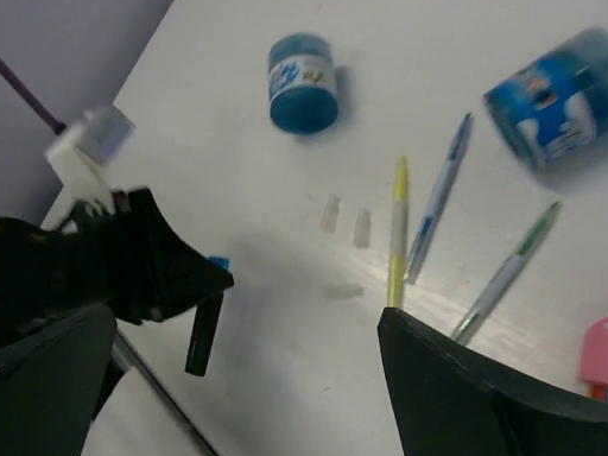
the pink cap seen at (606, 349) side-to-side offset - 19 cm to the right.
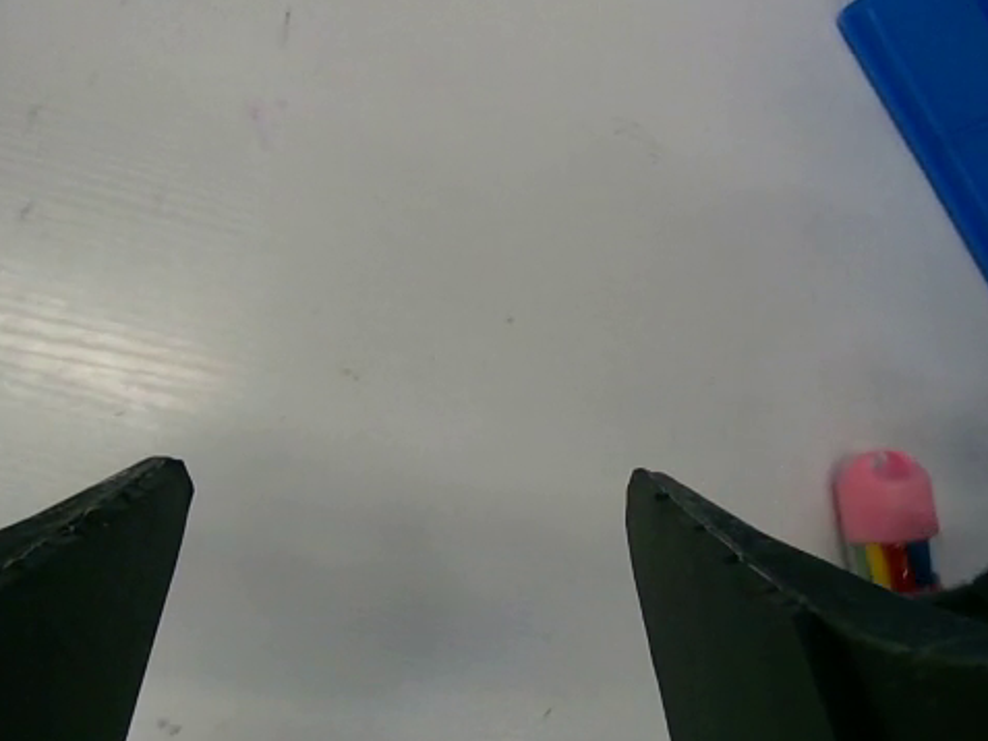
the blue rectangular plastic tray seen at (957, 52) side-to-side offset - 26 cm to the right.
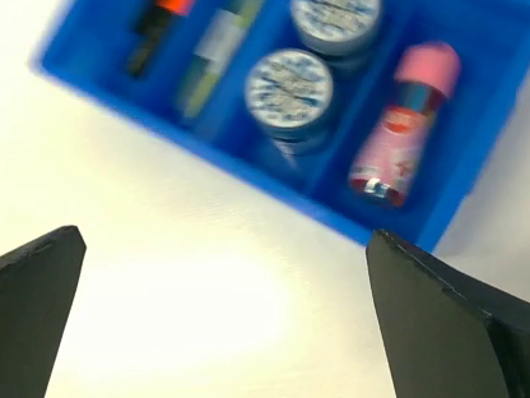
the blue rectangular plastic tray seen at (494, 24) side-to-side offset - 19 cm to the right.
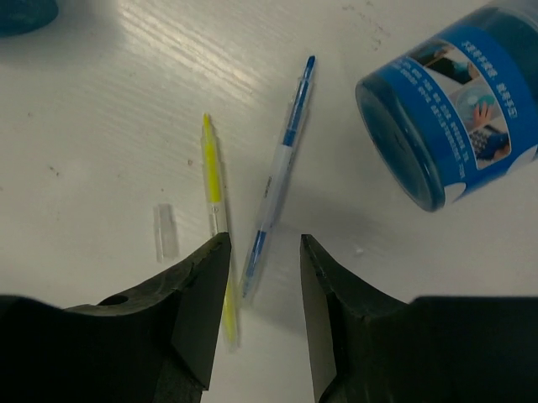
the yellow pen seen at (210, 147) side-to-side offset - 3 cm to the left.
